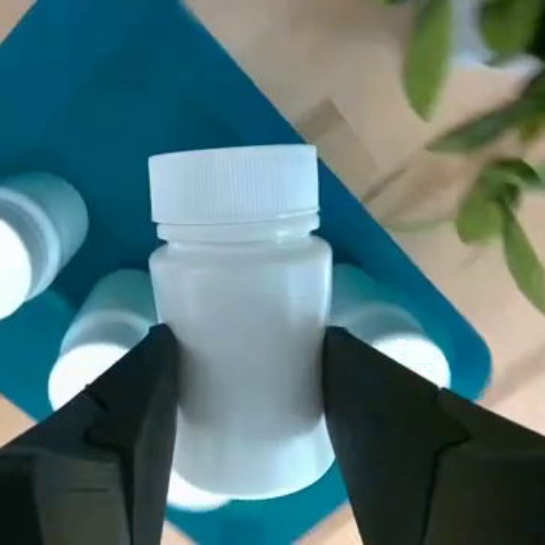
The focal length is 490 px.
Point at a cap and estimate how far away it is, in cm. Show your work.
Pixel: (233, 179)
Opposite edges: (150, 191), (317, 180)
Span in the image = √((317 - 150)² + (191 - 180)²) = 167 px
Actual span ≈ 3.3 cm
Distance = focal length · actual span / span in the image = 490 · 3.3 / 167 = 9.7 cm
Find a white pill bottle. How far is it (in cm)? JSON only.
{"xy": [235, 317], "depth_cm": 9.2}
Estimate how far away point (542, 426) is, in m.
0.253
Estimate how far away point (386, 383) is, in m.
0.077
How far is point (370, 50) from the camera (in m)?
0.196
